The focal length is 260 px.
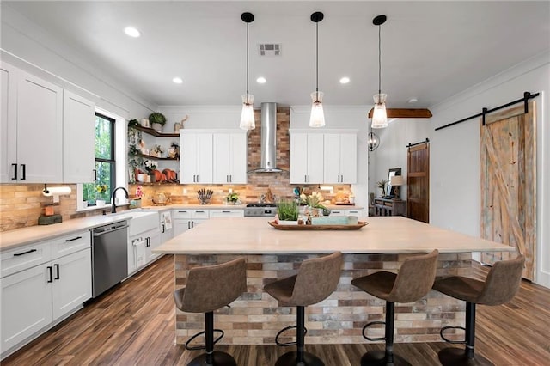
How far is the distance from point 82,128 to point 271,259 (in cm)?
274

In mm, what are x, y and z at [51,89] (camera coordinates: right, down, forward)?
(-2238, -932, 2580)

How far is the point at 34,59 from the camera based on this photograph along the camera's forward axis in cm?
275

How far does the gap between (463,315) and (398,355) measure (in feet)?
2.38

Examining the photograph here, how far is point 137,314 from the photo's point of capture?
8.93ft

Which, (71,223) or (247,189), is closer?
(71,223)

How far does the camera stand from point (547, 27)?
2.73 m

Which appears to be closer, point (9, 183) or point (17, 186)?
point (9, 183)

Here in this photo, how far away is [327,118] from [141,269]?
448 cm

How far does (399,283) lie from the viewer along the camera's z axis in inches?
63.7

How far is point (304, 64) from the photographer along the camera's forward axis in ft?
11.7

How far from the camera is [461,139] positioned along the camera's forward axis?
4.83 meters

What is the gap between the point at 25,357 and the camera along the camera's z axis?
2.04m

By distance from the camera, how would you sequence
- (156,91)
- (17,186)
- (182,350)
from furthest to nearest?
(156,91) > (17,186) > (182,350)

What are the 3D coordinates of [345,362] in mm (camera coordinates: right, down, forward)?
(533, 1370, 1965)

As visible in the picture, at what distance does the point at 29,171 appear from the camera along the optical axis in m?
2.36

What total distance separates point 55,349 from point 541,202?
5609 mm

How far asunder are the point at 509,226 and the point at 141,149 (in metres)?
6.23

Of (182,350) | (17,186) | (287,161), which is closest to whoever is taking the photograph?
(182,350)

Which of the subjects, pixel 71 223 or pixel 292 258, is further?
pixel 71 223

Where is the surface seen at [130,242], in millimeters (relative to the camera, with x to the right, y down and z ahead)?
(-2016, 832, 3594)

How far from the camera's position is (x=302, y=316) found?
5.98ft

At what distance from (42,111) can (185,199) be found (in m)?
3.33
